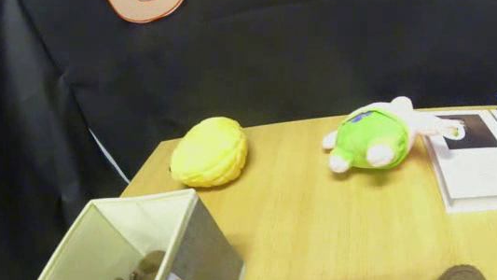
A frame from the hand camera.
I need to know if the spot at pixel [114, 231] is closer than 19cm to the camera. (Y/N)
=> N
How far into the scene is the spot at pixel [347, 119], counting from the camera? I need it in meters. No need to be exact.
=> 0.50m
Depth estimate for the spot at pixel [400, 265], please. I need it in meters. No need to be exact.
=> 0.33m
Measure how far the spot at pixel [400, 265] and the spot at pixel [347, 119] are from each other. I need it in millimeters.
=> 283mm
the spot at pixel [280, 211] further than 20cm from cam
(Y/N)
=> Y
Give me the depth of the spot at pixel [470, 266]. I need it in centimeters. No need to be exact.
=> 24cm
